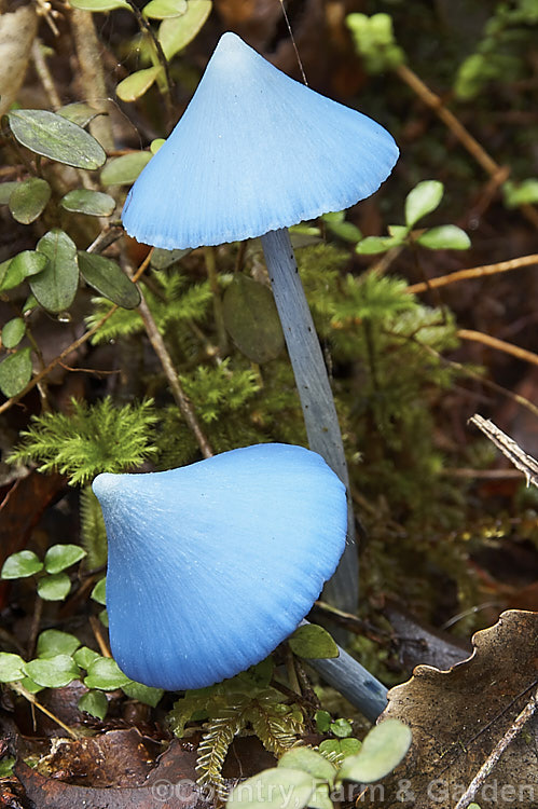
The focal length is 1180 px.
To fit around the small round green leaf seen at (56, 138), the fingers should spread 0.5 cm.
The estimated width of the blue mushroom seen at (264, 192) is 2.9 cm.
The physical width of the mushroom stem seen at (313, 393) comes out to 0.4 cm.
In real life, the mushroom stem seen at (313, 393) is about 4.8 cm long.
